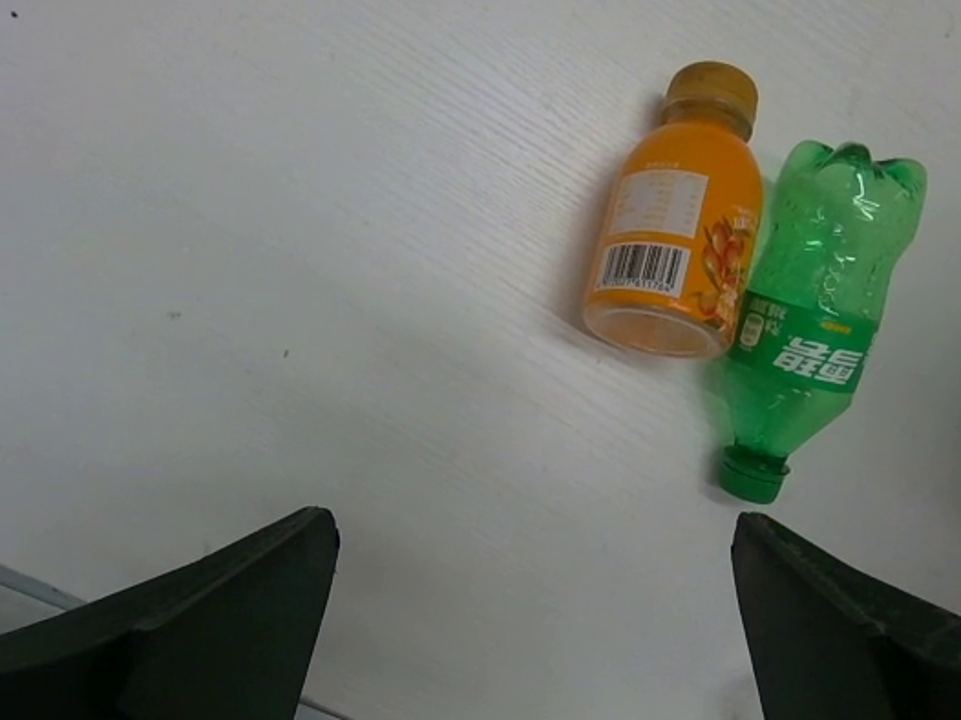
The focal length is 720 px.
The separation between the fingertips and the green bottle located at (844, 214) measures 22 centimeters.
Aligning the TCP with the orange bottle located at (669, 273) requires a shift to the right.
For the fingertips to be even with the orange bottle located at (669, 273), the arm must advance 14 centimeters.
